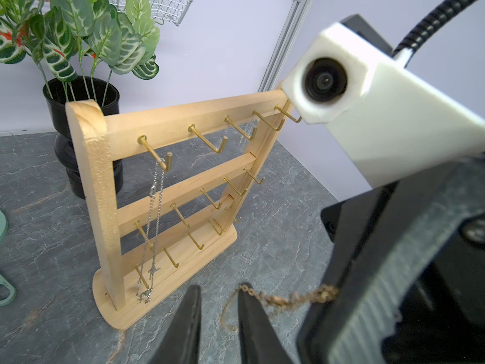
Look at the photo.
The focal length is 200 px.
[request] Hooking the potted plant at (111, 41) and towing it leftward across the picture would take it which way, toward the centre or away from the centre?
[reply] Away from the centre.
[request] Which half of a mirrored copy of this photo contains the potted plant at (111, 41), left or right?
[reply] Right.
